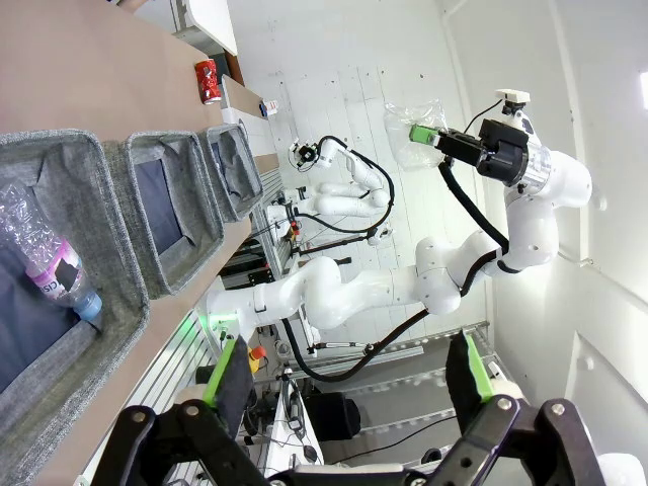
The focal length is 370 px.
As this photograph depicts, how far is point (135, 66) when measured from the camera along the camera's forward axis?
1.837 feet

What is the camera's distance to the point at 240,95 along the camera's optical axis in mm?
2147

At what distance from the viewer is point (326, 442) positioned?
3095 mm

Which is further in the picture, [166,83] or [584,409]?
[584,409]

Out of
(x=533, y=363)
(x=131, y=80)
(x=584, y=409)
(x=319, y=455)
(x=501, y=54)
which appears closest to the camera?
(x=131, y=80)

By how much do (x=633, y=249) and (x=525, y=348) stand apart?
1757mm

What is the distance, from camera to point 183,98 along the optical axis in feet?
2.596

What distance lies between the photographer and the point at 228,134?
95.0cm

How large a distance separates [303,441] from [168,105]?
119.1 centimetres

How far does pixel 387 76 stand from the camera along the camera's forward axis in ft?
11.027

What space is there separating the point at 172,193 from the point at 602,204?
2263 mm

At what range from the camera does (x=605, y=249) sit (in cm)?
180.0

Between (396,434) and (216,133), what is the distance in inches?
121.75

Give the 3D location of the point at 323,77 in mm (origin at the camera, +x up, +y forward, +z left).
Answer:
(1707, 3390, 38)

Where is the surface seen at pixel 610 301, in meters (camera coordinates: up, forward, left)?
(-0.327, 1.805, -1.771)

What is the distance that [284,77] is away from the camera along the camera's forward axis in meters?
3.404

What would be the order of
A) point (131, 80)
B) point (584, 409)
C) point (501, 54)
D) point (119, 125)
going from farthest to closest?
point (501, 54), point (584, 409), point (131, 80), point (119, 125)

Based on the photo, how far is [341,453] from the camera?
2960 mm

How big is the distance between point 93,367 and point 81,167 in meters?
0.207

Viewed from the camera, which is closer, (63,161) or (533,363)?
(63,161)

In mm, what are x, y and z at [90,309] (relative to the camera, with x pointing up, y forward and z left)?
(-64, 330, 251)

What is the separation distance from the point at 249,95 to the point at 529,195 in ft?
7.679

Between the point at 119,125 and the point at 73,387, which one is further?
the point at 119,125
